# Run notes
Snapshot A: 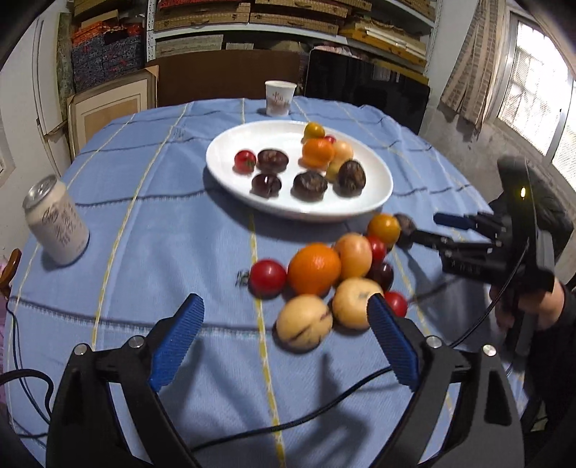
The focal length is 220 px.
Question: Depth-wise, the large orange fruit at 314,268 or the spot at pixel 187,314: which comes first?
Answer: spot at pixel 187,314

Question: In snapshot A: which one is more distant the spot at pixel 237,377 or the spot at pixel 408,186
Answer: spot at pixel 408,186

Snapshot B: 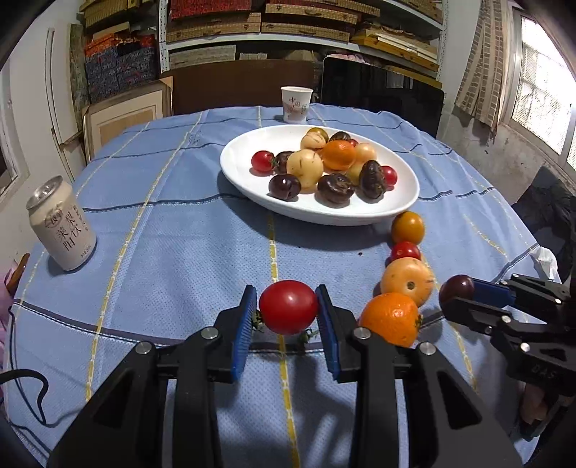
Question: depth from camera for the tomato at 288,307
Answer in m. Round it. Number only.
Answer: 0.10

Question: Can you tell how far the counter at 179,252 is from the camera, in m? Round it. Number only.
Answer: 0.19

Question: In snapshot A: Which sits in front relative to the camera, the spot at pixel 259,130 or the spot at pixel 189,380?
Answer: spot at pixel 189,380

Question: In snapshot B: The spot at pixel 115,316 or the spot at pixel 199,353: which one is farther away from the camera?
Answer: spot at pixel 115,316

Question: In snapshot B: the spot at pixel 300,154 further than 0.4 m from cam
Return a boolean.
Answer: false

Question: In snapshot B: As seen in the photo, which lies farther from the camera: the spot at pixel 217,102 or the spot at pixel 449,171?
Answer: spot at pixel 217,102

